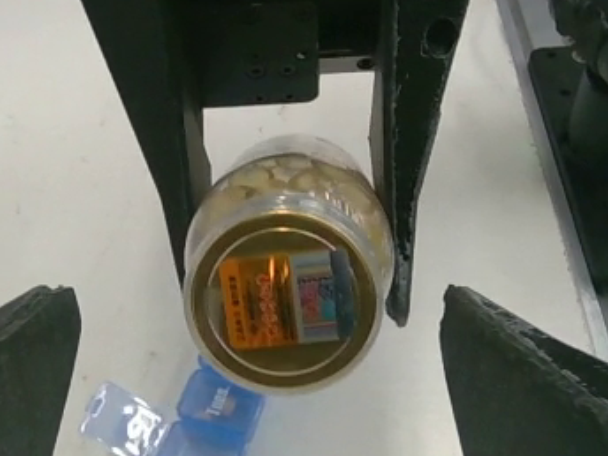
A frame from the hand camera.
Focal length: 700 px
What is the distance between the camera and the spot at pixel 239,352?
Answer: 0.139 m
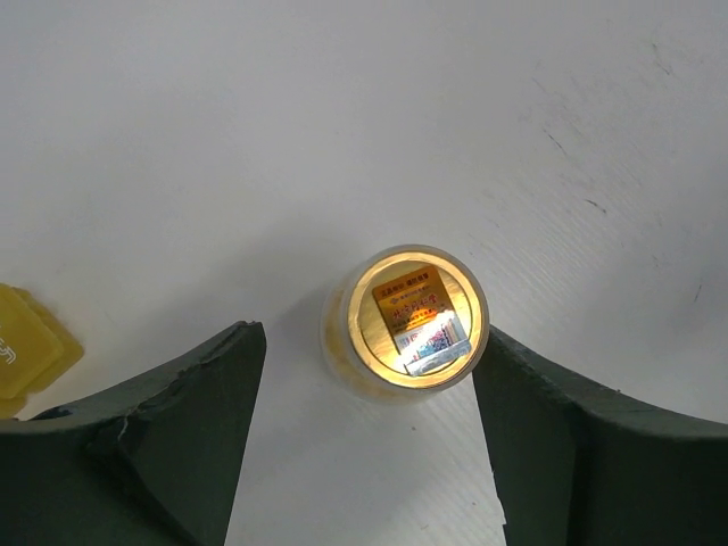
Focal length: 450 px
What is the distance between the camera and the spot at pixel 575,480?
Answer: 0.073 m
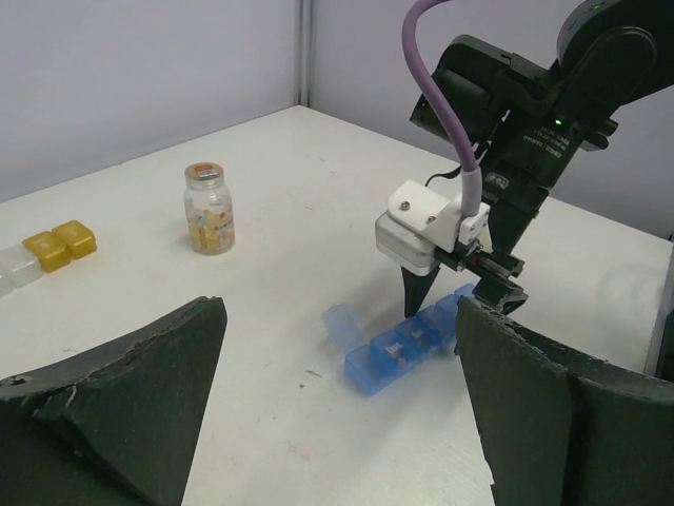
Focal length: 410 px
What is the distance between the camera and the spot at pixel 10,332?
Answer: 0.368 m
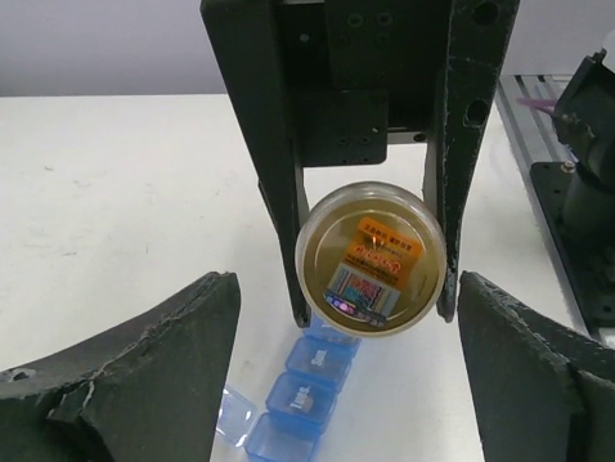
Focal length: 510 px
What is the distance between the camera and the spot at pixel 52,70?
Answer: 0.705 m
